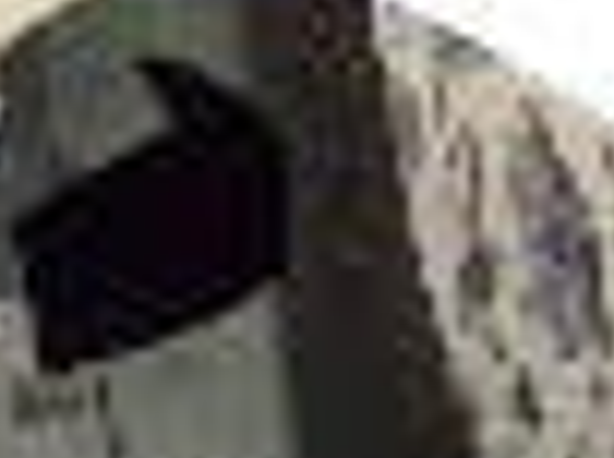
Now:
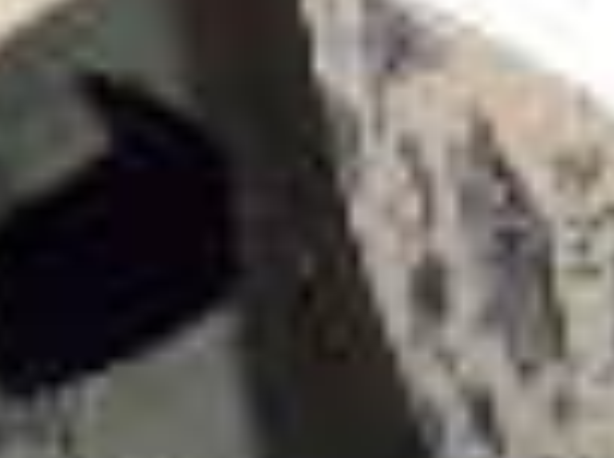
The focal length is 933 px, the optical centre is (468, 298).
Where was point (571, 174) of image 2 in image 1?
out of view
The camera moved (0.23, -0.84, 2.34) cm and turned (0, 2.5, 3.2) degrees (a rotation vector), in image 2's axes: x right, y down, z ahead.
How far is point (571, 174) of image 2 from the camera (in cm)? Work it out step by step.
Same point in image 1: out of view, so can't triangulate
Depth by eye ≈ 34.7 cm
